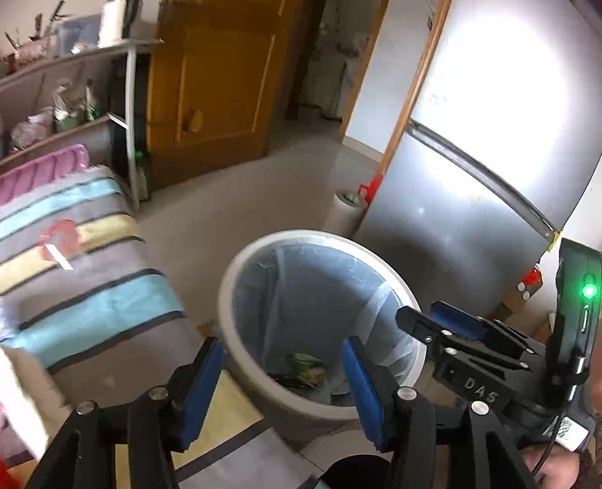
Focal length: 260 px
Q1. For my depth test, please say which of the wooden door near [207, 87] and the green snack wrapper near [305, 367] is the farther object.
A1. wooden door

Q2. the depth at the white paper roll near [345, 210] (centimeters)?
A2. 93.3

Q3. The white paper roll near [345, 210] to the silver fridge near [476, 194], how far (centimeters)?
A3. 48.7

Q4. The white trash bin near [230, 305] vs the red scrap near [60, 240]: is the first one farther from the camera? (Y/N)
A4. Y

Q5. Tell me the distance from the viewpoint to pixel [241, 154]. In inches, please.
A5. 57.7

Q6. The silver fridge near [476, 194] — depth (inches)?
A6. 20.5

